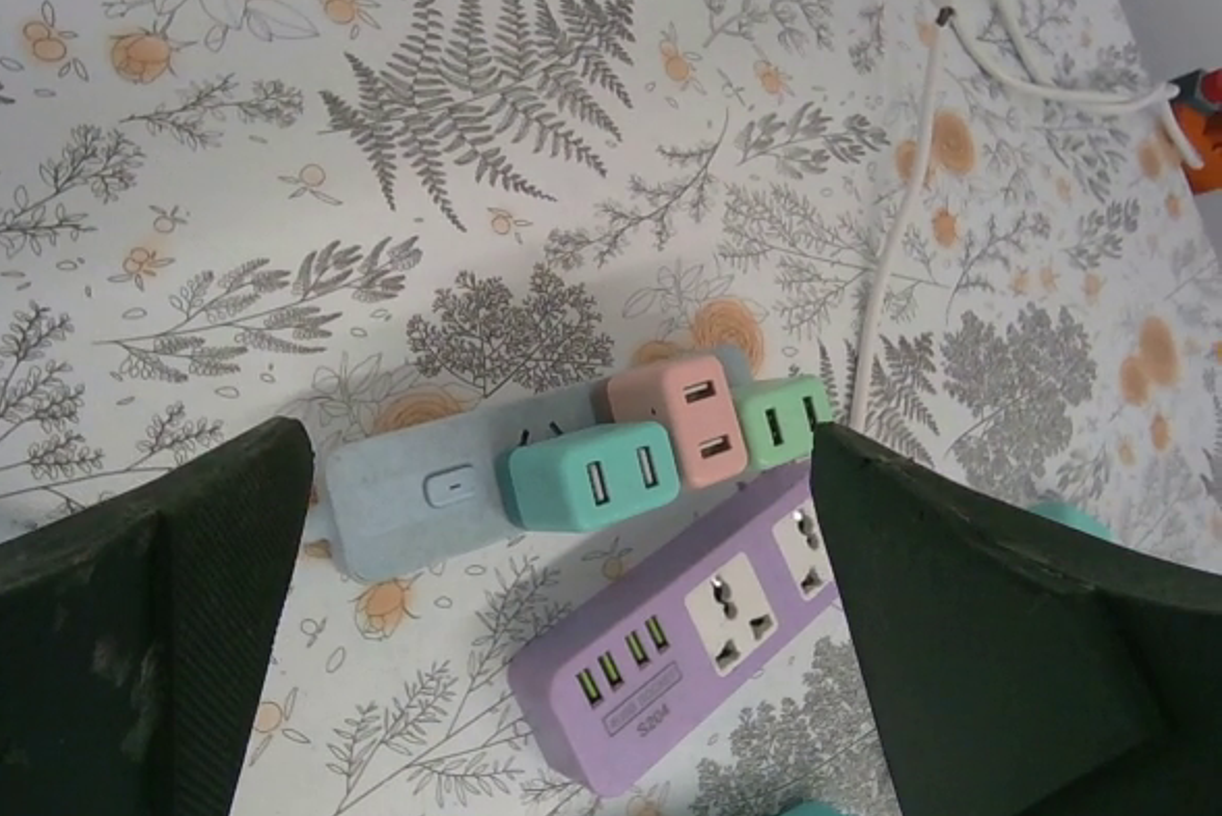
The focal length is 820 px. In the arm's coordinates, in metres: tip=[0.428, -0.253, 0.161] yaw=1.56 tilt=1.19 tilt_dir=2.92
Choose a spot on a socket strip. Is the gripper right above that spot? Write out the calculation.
Socket strip: at (393, 497)
Spot straight below the gripper: (380, 482)
Gap right in the picture: about 0.004 m
Gap up in the picture: about -0.004 m
Picture right, in the arm's axes = (cos(yaw), sin(yaw)) = (cos(1.56), sin(1.56)) = (0.011, 1.000)
Picture up, in the arm's axes = (-sin(yaw), cos(yaw)) = (-1.000, 0.011)
Move = gap right * picture right + gap up * picture up = 0.004 * (0.011, 1.000) + (-0.004) * (-1.000, 0.011) = (0.004, 0.004) m
Goal = tip + move = (0.428, -0.253) + (0.004, 0.004) = (0.432, -0.249) m
Distance to move = sqrt(0.004^2 + 0.004^2) = 0.006 m
Lined up (within 0.02 m)? 0.006 < 0.02, so yes
